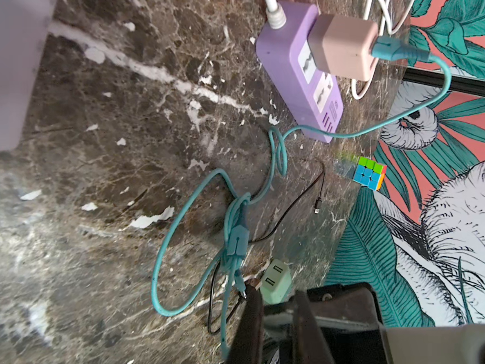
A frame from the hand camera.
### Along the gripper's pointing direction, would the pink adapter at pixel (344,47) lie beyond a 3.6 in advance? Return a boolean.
True

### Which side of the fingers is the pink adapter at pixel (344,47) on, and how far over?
Right 1.9 in

